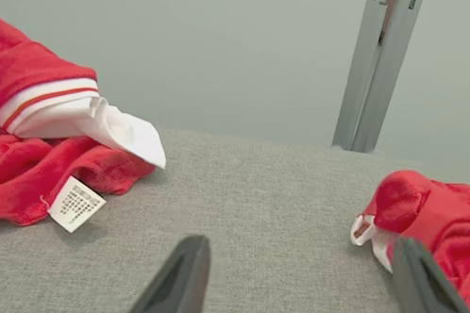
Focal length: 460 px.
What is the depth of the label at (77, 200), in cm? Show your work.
Real size ≈ 2.6 cm
Edge pixels: (58, 223), (89, 188)
Size in pixels = √((89 − 58)² + (223 − 188)²) = 47 px
Distance from the camera = focal length × real size ÷ size in pixels = 460 × 2.6 ÷ 47 = 25.4 cm
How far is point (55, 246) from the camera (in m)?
0.26
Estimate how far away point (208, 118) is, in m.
0.73
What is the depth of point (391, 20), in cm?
66.6
